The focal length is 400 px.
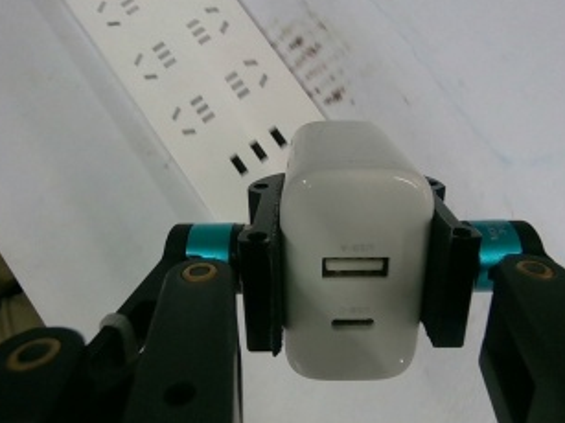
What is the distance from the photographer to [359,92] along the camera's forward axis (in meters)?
0.264

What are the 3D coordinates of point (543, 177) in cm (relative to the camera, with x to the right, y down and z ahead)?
(17.1, -2.2, 25.1)

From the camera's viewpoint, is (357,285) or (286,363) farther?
(286,363)

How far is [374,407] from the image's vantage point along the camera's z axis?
0.806 feet

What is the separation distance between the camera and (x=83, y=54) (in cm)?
27.5

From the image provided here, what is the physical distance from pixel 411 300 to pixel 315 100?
0.199m

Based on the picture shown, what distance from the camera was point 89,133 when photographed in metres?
0.272

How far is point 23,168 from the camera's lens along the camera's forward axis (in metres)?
0.272

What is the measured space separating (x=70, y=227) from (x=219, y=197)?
109 millimetres

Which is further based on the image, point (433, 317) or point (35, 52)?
point (35, 52)

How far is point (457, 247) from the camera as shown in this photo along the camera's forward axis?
0.078 metres

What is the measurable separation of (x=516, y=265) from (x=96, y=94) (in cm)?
27.6

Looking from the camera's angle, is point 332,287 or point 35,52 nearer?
point 332,287

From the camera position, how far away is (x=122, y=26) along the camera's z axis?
0.805ft

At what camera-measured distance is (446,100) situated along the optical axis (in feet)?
0.852

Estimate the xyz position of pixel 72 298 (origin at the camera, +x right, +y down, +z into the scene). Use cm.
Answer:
(-13.4, 5.6, 26.3)

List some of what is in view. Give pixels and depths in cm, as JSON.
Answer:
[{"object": "white plastic usb charger block", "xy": [354, 254], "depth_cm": 8.6}]

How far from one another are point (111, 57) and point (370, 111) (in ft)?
0.540
